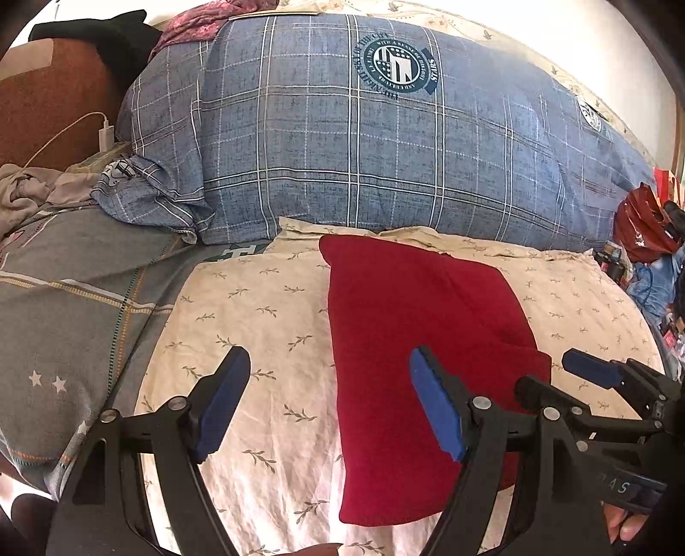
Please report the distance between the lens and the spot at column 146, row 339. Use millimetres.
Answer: 246mm.
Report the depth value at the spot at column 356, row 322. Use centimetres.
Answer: Somewhere near 19.1cm.
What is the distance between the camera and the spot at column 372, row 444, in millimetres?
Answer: Roughly 128mm from the viewpoint.
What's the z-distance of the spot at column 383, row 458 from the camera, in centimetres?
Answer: I'd estimate 12.1cm.
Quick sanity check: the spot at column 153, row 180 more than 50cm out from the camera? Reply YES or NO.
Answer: NO
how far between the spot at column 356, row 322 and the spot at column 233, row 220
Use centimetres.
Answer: ~33.0cm
